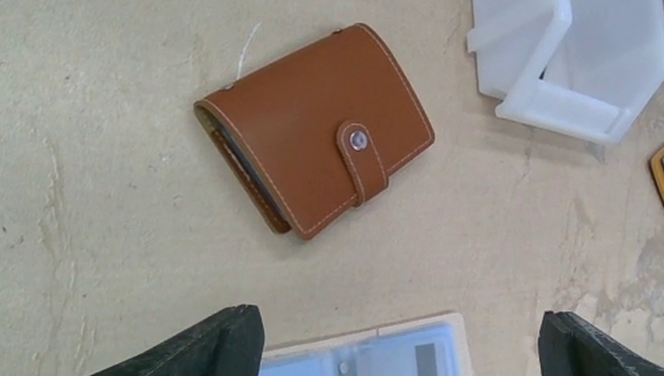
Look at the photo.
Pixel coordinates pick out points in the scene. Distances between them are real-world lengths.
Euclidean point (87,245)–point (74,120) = 5 cm
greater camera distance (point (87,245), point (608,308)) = point (608,308)
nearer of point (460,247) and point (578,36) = point (460,247)
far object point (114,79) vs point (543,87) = point (543,87)
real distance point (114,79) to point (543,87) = 23 cm
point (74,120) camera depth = 25 cm
